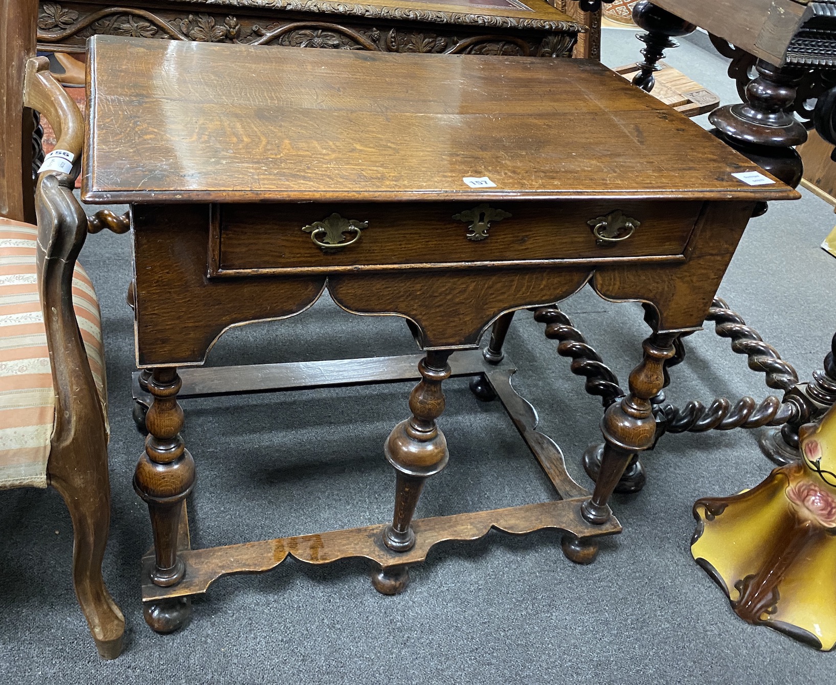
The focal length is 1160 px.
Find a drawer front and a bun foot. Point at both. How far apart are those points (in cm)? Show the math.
Drawer front: pixel (441, 234), depth ≈ 138.8 cm
Bun foot: pixel (626, 478), depth ≈ 197.2 cm
Gap in the image plane ≈ 48.9 cm
Depth gap = 197.2 - 138.8 = 58.4 cm
Total distance = √(gap in the image plane² + depth gap²) = √(48.9² + 58.4²) = 76.2 cm
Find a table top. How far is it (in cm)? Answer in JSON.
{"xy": [383, 131], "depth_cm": 144.6}
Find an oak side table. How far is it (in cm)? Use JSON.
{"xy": [403, 247], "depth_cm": 138.4}
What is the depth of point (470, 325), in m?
1.487
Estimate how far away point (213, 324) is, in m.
1.372
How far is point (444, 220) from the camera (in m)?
1.376
